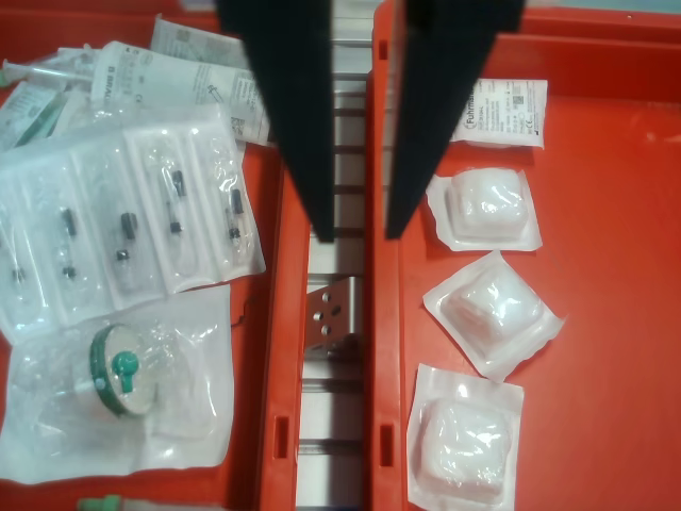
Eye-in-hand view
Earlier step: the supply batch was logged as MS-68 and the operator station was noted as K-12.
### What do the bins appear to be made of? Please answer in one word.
Plastic

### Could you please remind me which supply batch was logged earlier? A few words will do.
Batch MS-68

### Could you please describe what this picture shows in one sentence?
A dark two-fingered gripper is held above two red bins, the left one holding various packaged medical-looking supplies and the right one holding a few white wrapped packets.

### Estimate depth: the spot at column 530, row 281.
Maybe 473 mm.

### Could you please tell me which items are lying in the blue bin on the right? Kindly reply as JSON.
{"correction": "The bin on the right is red, not blue.", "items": "white wrapped packets"}

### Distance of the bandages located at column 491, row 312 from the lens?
424 mm from the camera.

